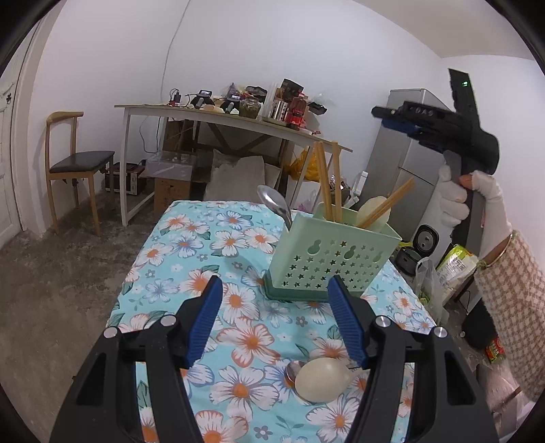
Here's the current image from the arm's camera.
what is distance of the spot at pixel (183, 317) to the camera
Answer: 80 millimeters.
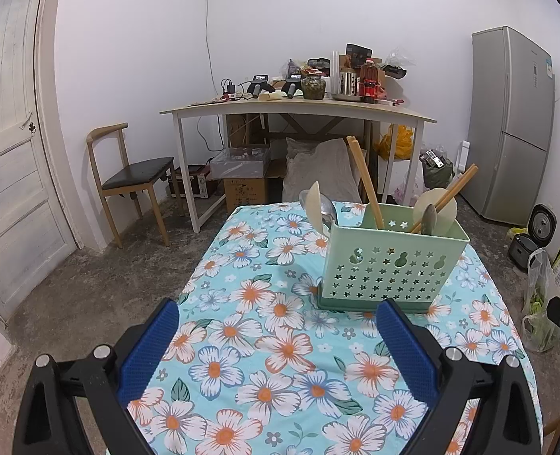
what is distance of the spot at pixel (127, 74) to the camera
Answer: 1141 millimeters.
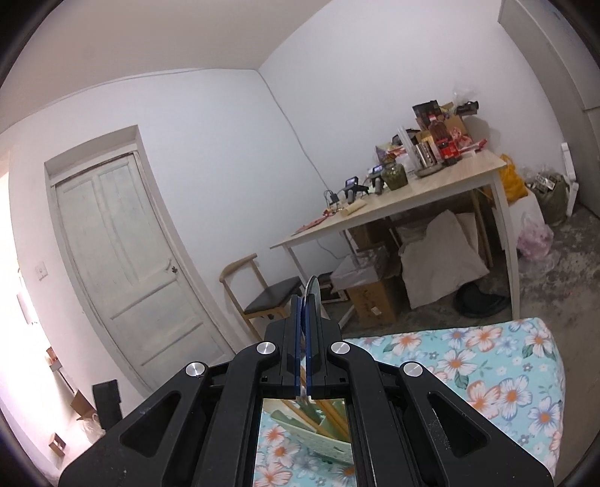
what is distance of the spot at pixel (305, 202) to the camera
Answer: 2313 millimeters.
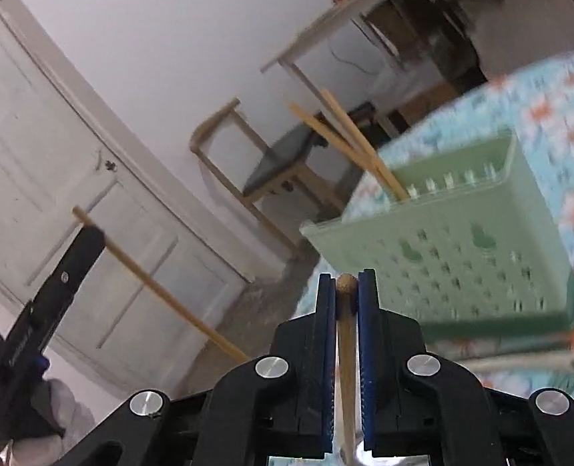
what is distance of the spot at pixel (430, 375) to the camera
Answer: 76 millimeters.
